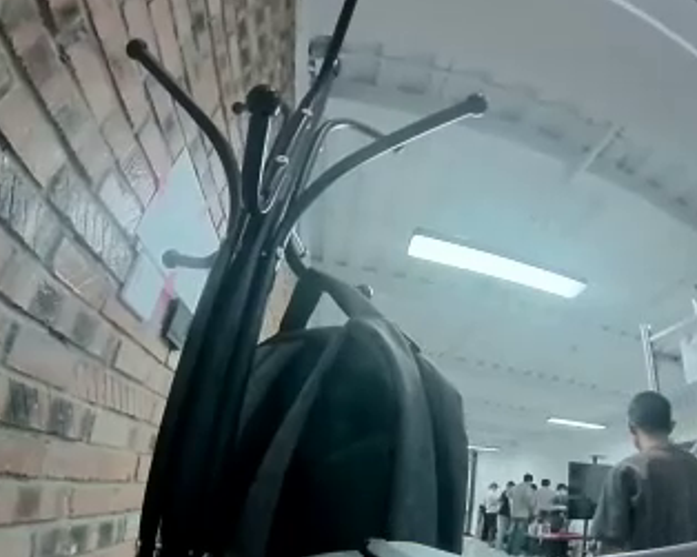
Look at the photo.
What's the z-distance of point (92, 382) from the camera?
About 0.405 m from the camera.
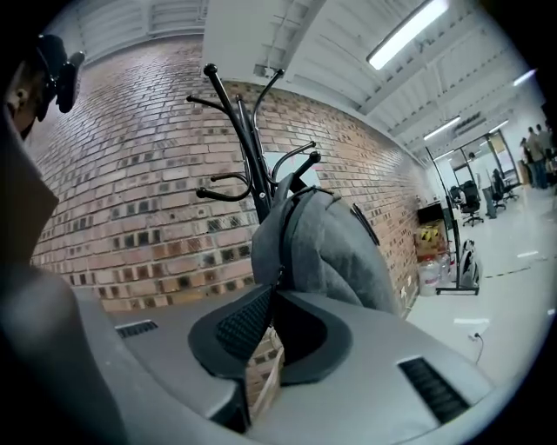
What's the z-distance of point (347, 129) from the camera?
About 1.048 m from the camera.
